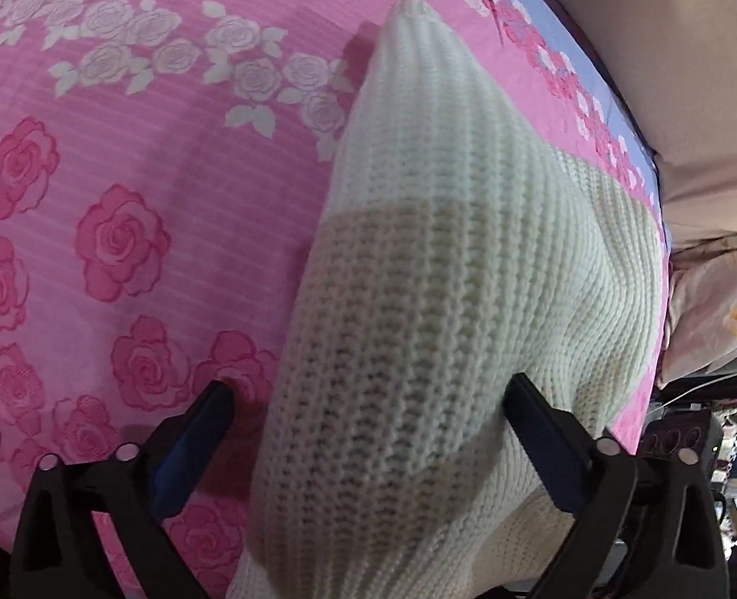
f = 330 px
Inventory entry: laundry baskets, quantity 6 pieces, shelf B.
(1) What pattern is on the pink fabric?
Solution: Roses, with fine stripes
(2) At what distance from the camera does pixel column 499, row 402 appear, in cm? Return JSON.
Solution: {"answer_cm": 9.1}
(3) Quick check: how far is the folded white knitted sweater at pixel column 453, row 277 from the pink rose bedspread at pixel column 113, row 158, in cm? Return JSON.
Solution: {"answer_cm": 11.3}
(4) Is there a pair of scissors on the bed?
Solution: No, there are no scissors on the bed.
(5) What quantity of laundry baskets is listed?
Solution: 6 pieces
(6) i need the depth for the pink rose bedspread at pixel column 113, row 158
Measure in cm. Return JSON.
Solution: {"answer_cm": 8.0}
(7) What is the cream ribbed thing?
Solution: It is a knitted garment, probably a sweater.
